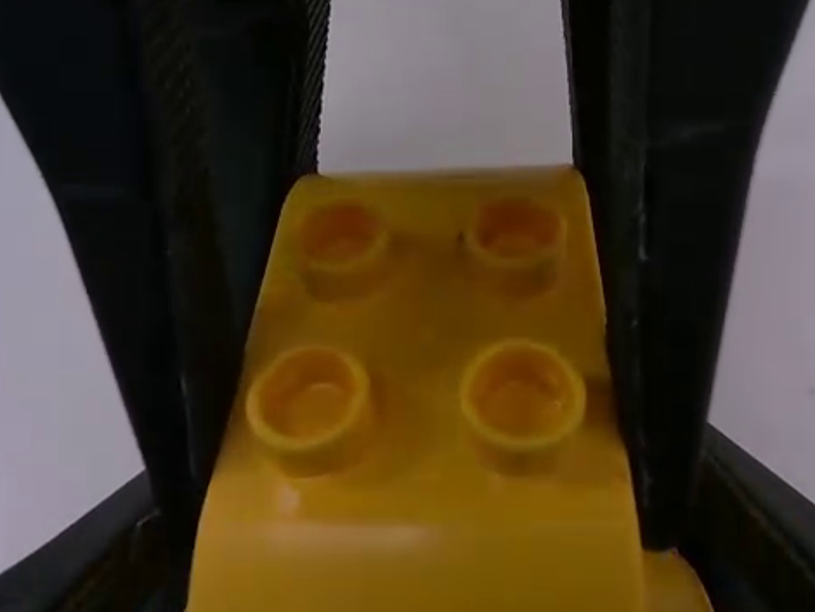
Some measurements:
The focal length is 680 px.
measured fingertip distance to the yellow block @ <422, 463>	4.6 centimeters
